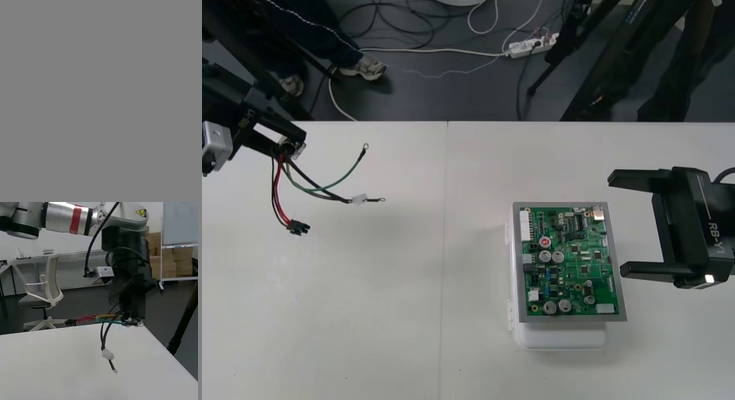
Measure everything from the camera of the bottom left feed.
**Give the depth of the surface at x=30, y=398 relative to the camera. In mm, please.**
675 mm

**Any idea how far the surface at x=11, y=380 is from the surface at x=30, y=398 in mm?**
131 mm

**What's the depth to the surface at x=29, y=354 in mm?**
947 mm

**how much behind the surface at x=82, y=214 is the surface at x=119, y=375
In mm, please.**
206 mm

